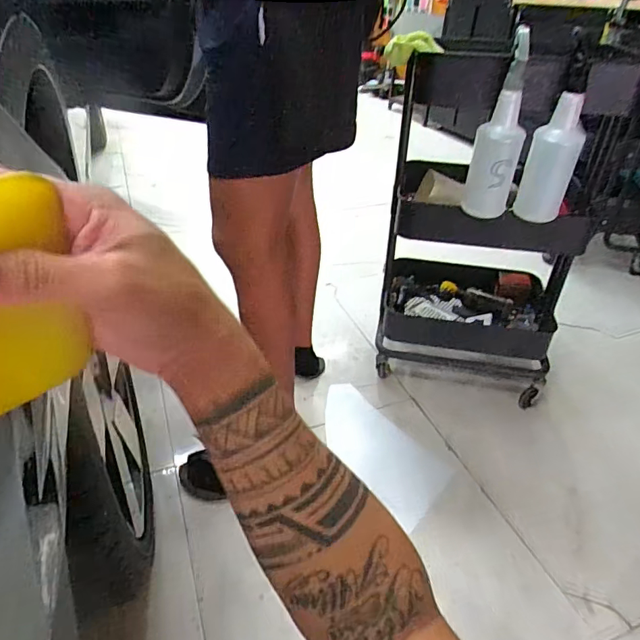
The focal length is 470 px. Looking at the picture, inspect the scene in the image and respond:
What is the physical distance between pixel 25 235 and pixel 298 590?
22.1cm

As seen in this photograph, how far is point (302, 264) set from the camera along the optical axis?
3.716 feet

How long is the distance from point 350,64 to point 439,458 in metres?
0.806

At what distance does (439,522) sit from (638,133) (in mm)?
1500

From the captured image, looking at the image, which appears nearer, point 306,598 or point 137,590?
point 306,598

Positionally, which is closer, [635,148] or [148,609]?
[148,609]

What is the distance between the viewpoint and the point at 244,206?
0.802m

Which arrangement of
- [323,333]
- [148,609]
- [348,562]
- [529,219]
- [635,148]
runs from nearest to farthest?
[348,562], [148,609], [529,219], [323,333], [635,148]

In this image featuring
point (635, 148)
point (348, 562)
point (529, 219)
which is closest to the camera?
point (348, 562)

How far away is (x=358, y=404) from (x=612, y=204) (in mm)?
1335

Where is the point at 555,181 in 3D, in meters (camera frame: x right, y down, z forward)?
(0.442, -0.258, 0.873)

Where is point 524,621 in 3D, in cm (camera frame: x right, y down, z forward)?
(35.2, 52.0, 80.5)

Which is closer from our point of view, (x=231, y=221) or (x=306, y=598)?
(x=306, y=598)

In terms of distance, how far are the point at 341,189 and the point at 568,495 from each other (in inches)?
43.48

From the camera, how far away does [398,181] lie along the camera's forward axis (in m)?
1.099

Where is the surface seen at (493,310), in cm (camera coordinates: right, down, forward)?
(48.0, -2.7, 128.8)

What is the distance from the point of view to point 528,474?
1.053 meters

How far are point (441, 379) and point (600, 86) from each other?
75.6 centimetres

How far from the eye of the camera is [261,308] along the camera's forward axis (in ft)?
2.806

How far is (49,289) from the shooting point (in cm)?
18.0

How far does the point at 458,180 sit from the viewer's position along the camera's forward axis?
1035 millimetres

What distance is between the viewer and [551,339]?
47.23 inches

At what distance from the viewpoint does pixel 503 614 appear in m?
0.814
